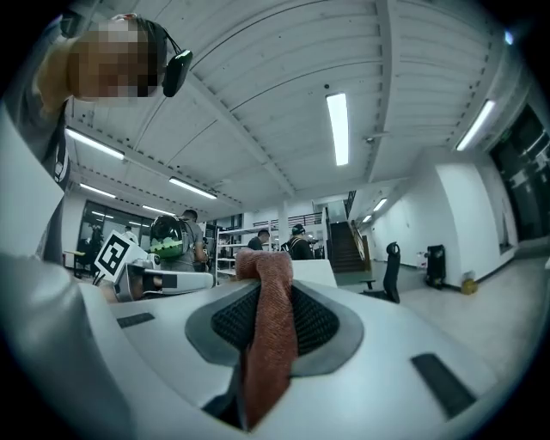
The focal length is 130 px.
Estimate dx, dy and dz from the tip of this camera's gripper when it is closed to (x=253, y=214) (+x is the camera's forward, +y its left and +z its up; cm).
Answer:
(529.5, 97.5, 13.4)

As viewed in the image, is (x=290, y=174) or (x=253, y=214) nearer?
(x=290, y=174)

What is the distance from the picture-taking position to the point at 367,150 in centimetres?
207.9

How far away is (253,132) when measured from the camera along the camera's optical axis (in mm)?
1817

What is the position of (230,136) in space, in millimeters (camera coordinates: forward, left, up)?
(1844, 739, 1298)

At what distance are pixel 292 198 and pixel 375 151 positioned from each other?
2340 mm

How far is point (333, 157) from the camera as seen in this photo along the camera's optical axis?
2366mm

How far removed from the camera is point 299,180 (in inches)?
125.50

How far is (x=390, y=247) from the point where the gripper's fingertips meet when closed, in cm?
198.3

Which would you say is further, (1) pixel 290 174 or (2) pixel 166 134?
(1) pixel 290 174

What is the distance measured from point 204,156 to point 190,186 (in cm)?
72.7

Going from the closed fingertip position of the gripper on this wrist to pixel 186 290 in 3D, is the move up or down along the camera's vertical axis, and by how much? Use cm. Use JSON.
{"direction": "down", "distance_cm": 5.1}

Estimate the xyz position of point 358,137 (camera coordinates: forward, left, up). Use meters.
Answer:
(1.824, -1.424, 1.357)

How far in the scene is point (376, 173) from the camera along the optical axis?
264.5 cm

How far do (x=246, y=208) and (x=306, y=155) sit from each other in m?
2.741

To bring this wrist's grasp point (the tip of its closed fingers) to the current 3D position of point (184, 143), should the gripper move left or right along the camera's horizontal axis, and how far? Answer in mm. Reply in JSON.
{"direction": "left", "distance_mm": 1592}

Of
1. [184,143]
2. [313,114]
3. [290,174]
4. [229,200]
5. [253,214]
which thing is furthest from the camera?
[253,214]

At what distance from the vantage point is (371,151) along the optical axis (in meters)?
2.079

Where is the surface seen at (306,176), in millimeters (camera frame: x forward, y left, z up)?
(3044, -729, 969)

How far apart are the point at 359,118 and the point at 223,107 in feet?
6.295

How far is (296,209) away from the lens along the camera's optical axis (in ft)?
18.396

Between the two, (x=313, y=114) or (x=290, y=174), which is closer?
(x=313, y=114)

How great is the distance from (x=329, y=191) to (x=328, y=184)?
7.81 inches

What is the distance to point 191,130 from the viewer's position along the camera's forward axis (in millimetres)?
1601

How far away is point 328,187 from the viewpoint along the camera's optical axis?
10.855ft

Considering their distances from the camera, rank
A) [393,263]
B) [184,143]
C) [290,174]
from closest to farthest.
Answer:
[393,263], [184,143], [290,174]

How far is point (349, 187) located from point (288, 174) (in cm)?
162.4
